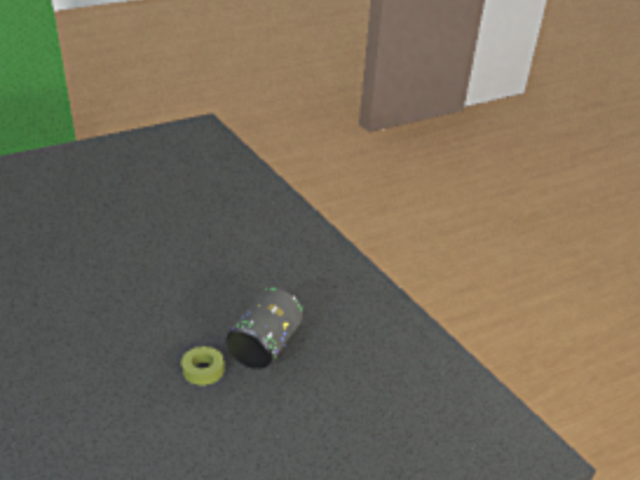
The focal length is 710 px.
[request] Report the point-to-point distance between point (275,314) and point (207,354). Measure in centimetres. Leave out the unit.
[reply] 11.4
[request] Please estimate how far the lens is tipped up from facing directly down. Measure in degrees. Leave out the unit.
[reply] 57
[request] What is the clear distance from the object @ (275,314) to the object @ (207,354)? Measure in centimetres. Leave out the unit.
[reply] 1.3
